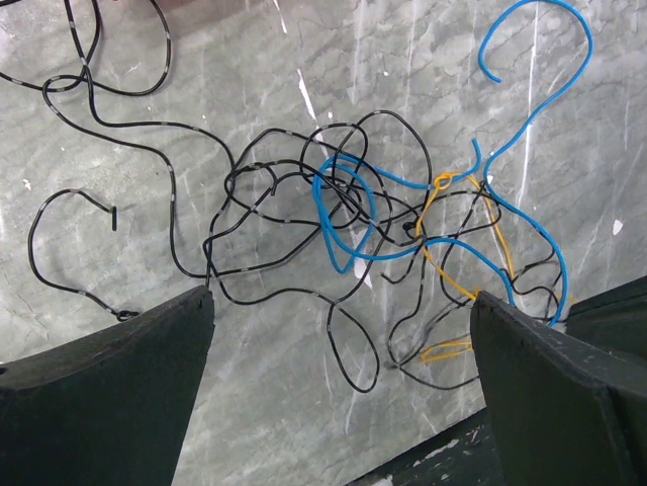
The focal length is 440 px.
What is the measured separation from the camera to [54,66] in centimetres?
18.6

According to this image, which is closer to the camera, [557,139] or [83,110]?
[83,110]

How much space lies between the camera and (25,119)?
0.186 metres

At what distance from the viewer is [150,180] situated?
0.200 m

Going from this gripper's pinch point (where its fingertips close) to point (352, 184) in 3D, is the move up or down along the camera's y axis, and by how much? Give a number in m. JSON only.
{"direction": "up", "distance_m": 0.048}

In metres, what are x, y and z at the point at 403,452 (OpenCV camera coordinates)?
(0.048, 0.123, 0.252)

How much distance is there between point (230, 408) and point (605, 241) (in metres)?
0.249

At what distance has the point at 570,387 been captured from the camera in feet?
0.245

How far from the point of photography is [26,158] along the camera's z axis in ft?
0.616

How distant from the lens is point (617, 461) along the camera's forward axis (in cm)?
6.1

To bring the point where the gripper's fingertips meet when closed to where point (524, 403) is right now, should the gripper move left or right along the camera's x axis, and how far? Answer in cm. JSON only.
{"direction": "right", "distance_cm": 3.9}

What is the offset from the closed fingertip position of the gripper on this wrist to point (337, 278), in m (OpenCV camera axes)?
(0.001, 0.000, 0.078)

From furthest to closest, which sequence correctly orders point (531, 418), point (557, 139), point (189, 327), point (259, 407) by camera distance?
point (557, 139), point (259, 407), point (189, 327), point (531, 418)

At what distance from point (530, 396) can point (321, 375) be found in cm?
15.2

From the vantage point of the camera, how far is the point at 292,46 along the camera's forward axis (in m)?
0.207

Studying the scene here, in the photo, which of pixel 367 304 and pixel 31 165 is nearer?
pixel 31 165

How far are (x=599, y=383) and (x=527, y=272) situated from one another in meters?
0.204

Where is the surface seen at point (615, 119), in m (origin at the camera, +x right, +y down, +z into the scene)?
(0.183, -0.077, 0.258)

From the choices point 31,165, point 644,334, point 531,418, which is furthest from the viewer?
point 31,165

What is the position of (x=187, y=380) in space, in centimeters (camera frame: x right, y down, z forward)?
(-3.9, 4.0, 12.9)

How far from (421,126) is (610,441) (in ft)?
0.621

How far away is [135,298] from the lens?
205 mm

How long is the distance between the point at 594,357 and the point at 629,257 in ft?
0.804

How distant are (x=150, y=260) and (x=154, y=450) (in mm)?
111

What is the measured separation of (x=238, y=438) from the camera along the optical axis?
226 millimetres

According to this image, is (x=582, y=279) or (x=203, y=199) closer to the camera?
(x=203, y=199)

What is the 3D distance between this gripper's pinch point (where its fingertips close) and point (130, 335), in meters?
0.069
